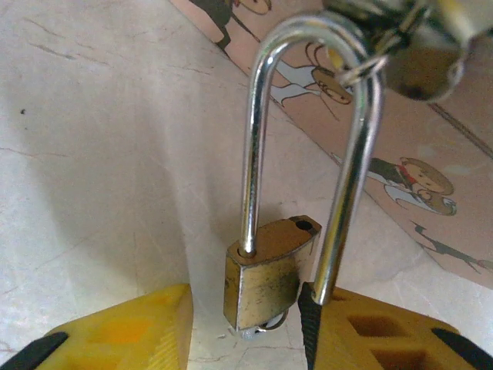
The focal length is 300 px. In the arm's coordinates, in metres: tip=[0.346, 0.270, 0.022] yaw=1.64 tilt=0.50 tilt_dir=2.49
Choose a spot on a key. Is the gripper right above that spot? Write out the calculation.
Key: at (260, 330)
Going straight down, the gripper lands at: (247, 300)
Offset right in the image ~ 0.003 m
Offset up in the image ~ -0.009 m
Image right, in the arm's axes = (cos(yaw), sin(yaw)) = (cos(1.64), sin(1.64)) = (-0.069, 0.998)
Image up, in the arm's axes = (-sin(yaw), cos(yaw)) = (-0.998, -0.069)
Move = offset right * image right + offset up * image up = 0.003 * (-0.069, 0.998) + (-0.009) * (-0.998, -0.069) = (0.009, 0.004) m
Goal = tip + move = (0.346, 0.270) + (0.009, 0.004) = (0.355, 0.274) m
Length of the move = sqrt(0.009**2 + 0.004**2) = 0.010 m
Lined up (within 0.02 m)? 0.010 < 0.02, so yes
